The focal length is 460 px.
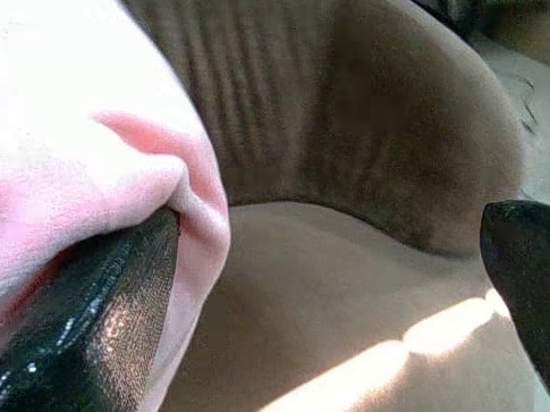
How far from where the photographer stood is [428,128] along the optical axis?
598mm

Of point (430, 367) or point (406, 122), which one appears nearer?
point (430, 367)

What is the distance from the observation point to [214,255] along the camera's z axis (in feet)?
0.410

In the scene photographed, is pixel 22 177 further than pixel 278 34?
No

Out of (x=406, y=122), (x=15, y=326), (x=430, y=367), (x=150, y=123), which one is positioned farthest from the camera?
(x=406, y=122)

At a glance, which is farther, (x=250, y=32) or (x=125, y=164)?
(x=250, y=32)

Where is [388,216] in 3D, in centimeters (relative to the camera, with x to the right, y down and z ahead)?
(17.0, 1.5, 68.6)

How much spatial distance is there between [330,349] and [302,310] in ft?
0.198

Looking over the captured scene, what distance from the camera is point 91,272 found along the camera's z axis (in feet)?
0.223

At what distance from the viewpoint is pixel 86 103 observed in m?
0.089

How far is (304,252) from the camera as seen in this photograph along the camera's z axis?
0.636m

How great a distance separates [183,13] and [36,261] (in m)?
0.593

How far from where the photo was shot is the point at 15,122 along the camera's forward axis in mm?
74

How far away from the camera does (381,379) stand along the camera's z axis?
0.485 m

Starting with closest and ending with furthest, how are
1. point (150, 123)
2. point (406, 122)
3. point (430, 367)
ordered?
point (150, 123) → point (430, 367) → point (406, 122)

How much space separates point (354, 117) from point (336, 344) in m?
0.313

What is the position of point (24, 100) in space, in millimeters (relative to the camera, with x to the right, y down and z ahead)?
(-42, -18, 78)

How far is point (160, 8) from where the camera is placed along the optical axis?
1.913ft

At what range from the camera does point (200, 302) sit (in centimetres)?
13.0

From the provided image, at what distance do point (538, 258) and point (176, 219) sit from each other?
0.228 ft

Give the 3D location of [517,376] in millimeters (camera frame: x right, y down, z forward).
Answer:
(286, 201, 538)

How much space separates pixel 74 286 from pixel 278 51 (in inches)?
24.12

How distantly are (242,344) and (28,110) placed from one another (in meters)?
0.462
